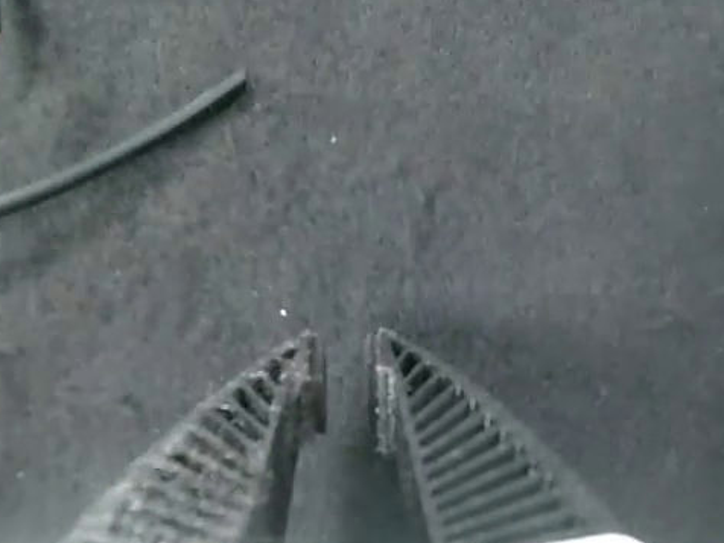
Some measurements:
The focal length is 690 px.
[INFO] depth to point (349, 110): 5.7 inches.
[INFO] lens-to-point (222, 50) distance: 5.8 inches.
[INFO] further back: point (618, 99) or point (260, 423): Point (618, 99).
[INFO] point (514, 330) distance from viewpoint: 5.4 inches.
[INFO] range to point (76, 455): 5.4 inches.
